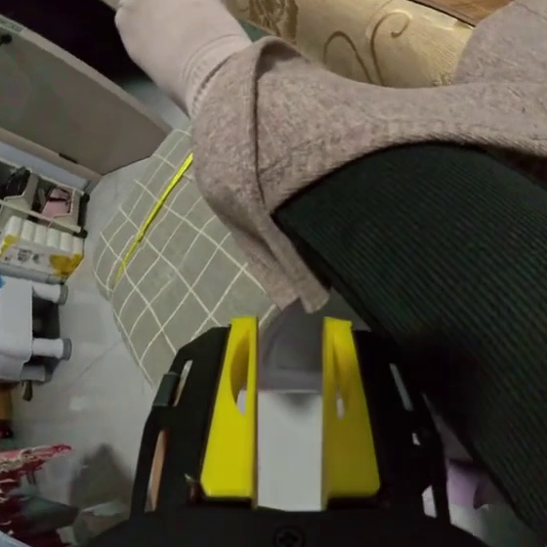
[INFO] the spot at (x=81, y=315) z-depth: 1.6 meters.
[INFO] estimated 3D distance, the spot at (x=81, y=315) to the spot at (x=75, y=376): 0.4 meters.
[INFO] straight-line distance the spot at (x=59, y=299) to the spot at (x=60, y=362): 0.5 meters.
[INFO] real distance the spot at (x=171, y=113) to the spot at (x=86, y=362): 1.6 meters.
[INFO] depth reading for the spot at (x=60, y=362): 1.5 meters.
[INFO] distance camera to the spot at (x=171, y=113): 1.6 meters.
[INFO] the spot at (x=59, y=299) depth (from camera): 1.7 meters.
